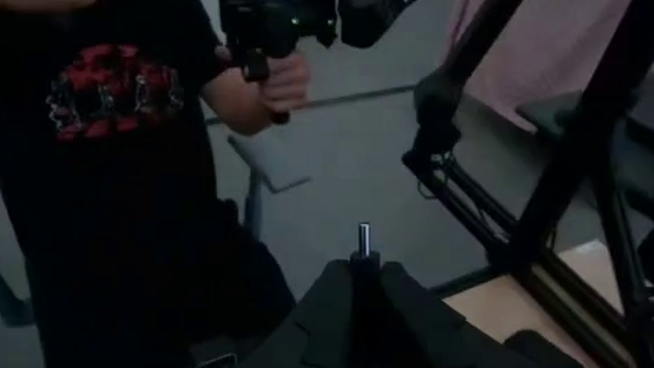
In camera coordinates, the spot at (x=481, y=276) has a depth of 62.7 centimeters.
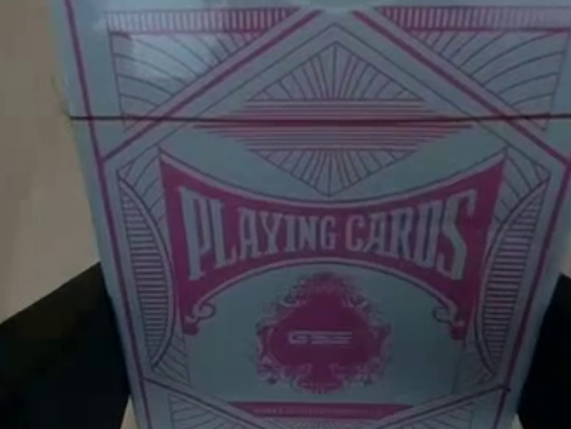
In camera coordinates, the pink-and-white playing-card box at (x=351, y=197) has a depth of 7.1 centimeters.
